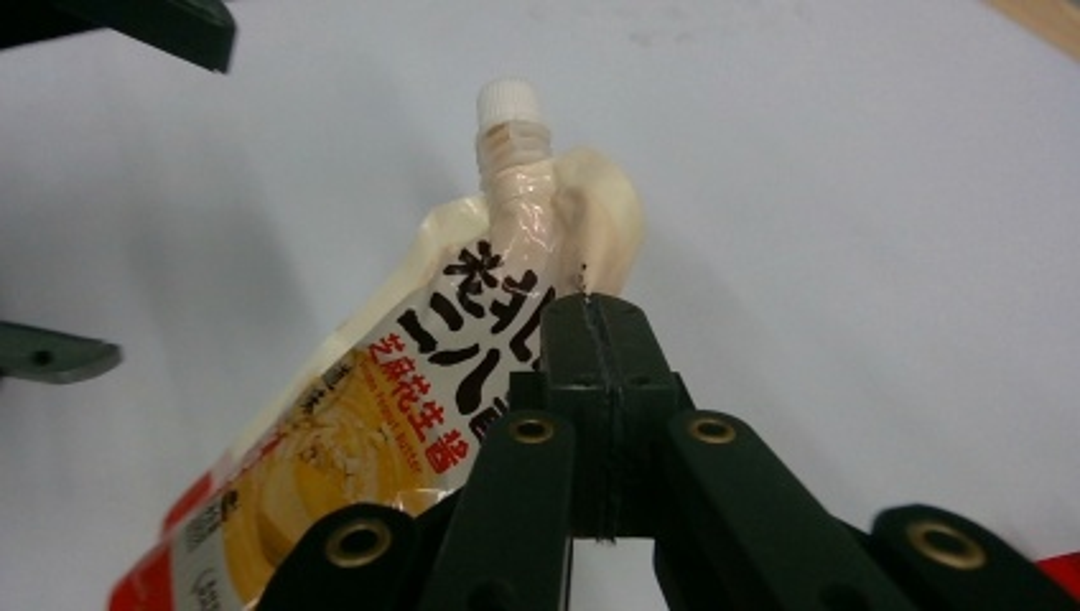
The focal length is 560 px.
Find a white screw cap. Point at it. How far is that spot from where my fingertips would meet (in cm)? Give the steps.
Where the fingertips would meet: at (582, 337), depth ≈ 11.2 cm
White screw cap: at (508, 103), depth ≈ 12.7 cm
Ahead = object depth - fingertip depth = 12.7 - 11.2 = 1.5 cm
Right of the fingertips ≈ -1.6 cm
Down from the fingertips ≈ -5.3 cm
Straight-line distance = √(ahead² + right² + down²) = √(1.5² + (-1.6)² + (-5.3)²) = 5.7 cm
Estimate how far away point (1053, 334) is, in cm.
19.3
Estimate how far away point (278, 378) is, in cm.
18.0
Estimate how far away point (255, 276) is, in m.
0.20
